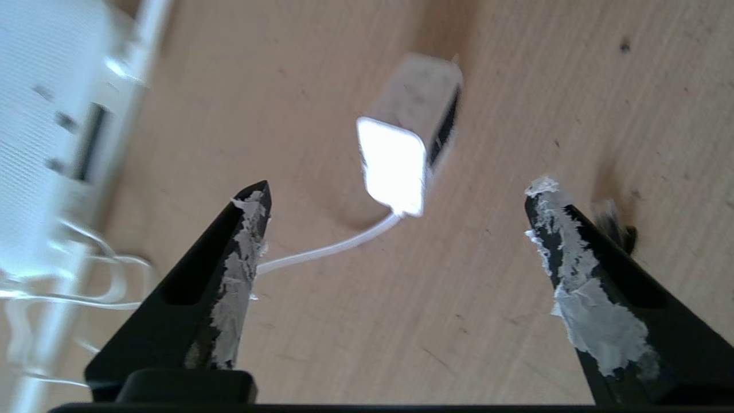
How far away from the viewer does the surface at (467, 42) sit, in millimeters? Roughly 199 mm from the viewpoint.
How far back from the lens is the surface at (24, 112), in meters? Roughly 0.28 m from the viewpoint.
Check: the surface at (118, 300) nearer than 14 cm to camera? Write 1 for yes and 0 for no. 0
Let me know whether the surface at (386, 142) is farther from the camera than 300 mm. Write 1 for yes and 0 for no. 0
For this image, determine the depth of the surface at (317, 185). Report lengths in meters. 0.23 m or so.
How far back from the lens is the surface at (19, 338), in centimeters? The surface at (19, 338) sits about 32 cm away.
